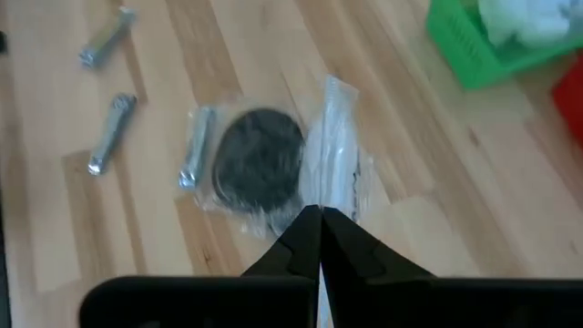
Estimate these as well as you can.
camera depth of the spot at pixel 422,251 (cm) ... 24.7
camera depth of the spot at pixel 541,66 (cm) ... 30.3
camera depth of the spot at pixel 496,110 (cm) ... 28.8
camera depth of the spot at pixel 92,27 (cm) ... 31.5
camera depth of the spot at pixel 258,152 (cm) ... 25.8
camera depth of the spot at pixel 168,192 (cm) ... 26.1
